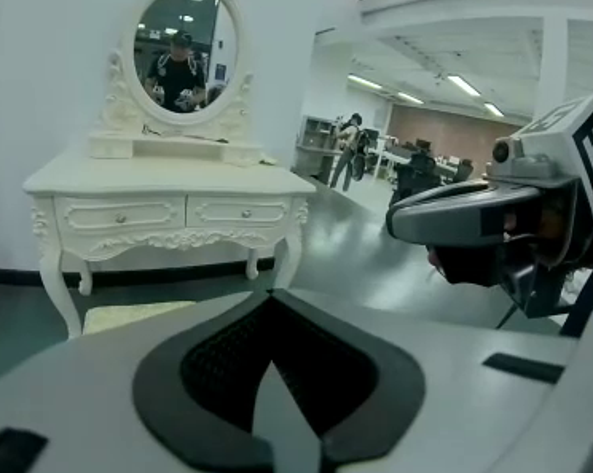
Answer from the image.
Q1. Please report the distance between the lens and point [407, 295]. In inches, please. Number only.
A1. 72.6

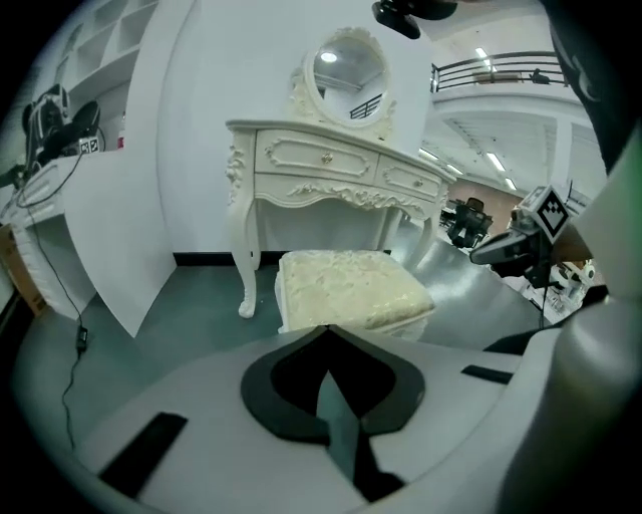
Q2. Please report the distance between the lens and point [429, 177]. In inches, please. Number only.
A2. 22.2

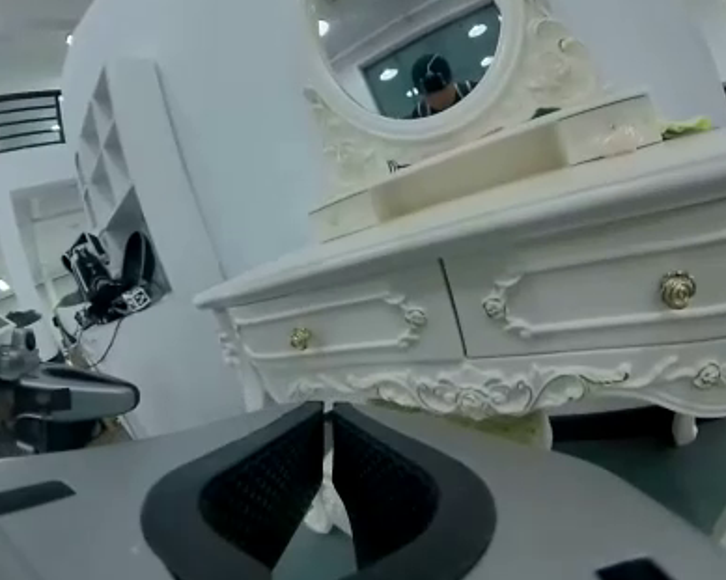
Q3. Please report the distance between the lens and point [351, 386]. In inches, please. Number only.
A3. 15.6

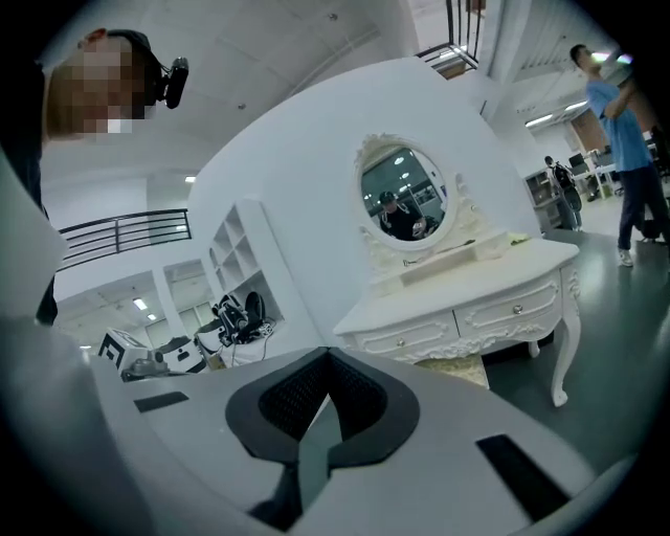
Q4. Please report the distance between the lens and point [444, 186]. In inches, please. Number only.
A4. 25.5

